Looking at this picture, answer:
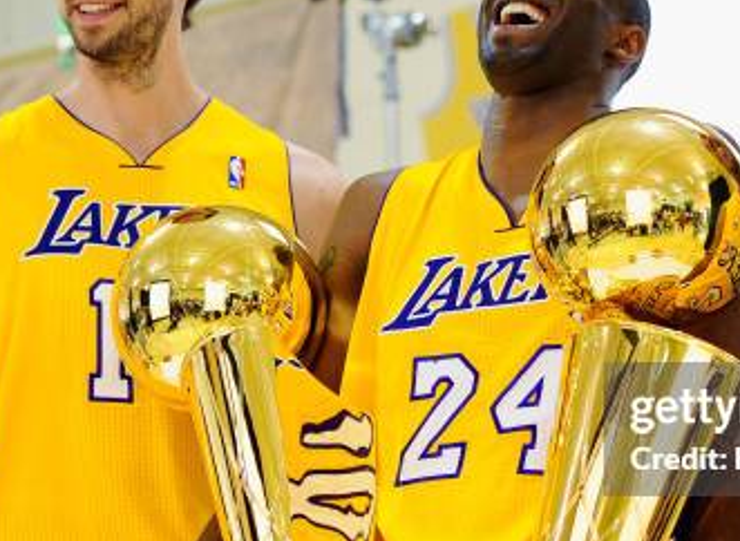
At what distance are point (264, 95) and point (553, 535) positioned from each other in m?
4.48

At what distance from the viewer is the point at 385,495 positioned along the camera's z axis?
2.73 metres

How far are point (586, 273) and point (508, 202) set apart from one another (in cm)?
54

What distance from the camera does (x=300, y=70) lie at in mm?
6587

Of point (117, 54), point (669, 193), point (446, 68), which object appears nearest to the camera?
point (669, 193)

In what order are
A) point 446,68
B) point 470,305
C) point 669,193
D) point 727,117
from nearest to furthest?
point 669,193, point 470,305, point 727,117, point 446,68

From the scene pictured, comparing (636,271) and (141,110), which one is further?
(141,110)

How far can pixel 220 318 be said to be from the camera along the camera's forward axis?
103 inches

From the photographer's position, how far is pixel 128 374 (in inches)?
122

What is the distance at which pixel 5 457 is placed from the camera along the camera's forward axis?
3.11 meters

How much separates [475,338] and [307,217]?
651mm

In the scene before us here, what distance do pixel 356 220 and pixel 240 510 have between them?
0.62 m

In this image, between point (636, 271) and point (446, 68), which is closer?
point (636, 271)

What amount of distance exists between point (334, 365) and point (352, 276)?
0.47ft

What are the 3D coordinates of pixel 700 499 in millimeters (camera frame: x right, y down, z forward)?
(438, 304, 2614)

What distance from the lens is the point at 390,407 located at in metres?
2.77

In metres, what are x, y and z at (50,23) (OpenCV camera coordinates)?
(-1.39, -1.07, 8.72)

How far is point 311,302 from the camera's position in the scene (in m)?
2.79

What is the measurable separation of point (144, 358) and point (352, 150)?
466 cm

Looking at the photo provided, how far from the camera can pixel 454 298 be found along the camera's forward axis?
110 inches

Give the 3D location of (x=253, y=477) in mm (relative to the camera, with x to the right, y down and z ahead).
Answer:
(-149, 266, 2572)

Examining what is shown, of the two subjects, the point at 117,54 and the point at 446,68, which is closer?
the point at 117,54

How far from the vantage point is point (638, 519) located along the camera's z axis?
2.30 m
